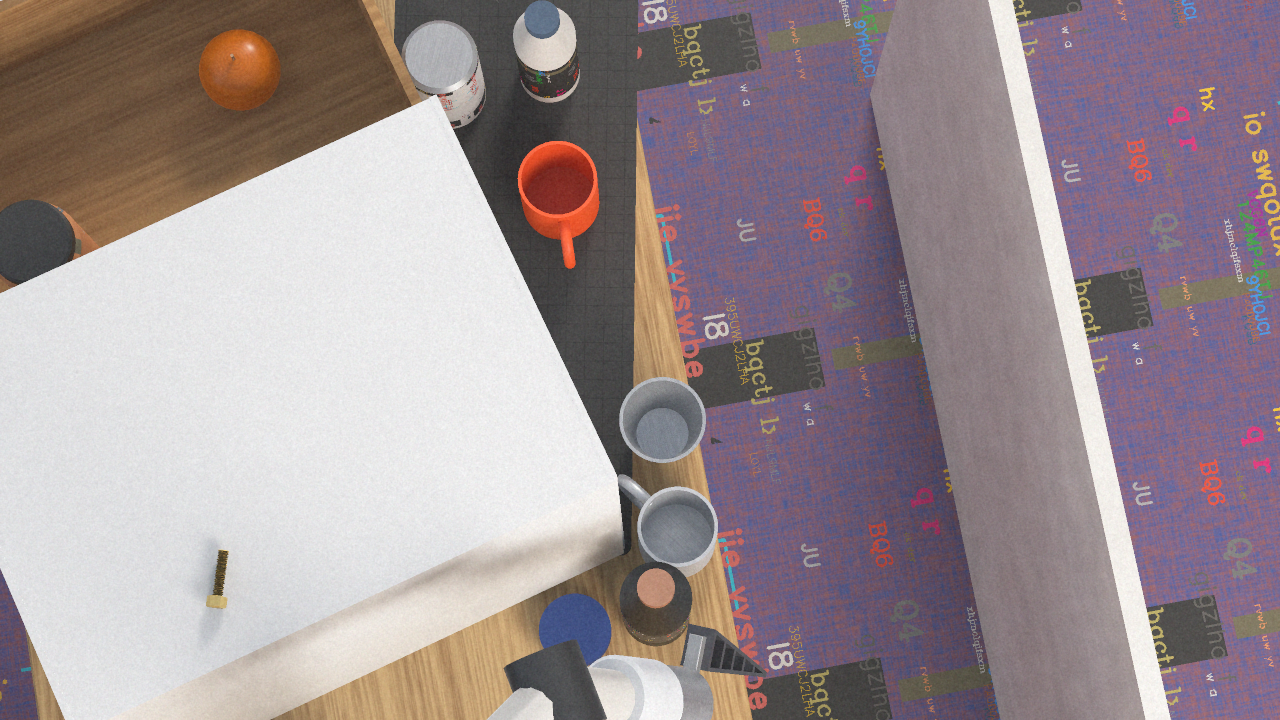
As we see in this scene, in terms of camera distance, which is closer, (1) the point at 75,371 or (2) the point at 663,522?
(1) the point at 75,371

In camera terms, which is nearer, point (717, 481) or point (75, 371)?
point (75, 371)

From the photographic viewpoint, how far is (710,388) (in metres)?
3.034

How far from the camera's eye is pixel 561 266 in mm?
2341

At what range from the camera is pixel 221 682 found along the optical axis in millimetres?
1890

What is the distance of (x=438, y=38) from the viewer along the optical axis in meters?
2.253

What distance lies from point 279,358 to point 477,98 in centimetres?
53.7

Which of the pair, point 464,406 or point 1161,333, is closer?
point 464,406

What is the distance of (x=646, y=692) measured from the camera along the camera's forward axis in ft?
5.984

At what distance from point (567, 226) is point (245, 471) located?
526mm

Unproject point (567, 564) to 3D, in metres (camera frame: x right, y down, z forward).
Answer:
(-0.060, 0.171, 2.178)

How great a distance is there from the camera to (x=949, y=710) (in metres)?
2.966

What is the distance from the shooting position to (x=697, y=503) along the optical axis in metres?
2.249

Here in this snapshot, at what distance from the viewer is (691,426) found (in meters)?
2.291

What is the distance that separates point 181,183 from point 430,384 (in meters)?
0.318

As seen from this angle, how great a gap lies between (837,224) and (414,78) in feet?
3.049

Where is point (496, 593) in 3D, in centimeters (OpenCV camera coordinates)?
(-11.8, 19.2, 214.4)
